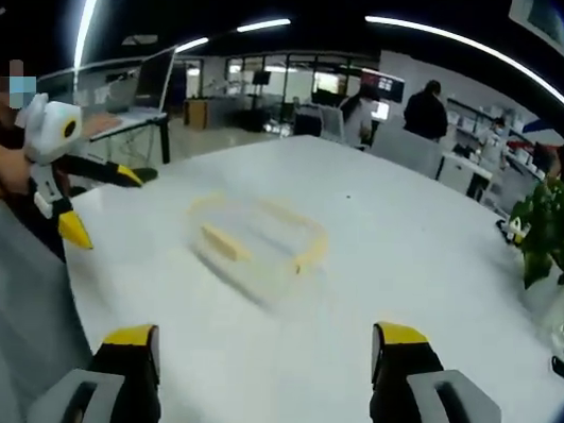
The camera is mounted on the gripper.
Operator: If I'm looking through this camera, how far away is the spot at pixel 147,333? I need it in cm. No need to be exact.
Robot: 8 cm
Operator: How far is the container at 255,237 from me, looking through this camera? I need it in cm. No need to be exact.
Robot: 37 cm
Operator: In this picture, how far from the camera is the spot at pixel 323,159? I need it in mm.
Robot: 834 mm
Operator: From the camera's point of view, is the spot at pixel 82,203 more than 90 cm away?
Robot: Nope
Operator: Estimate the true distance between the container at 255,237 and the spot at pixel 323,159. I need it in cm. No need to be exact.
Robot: 56 cm
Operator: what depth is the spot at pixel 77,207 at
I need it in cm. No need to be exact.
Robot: 37 cm
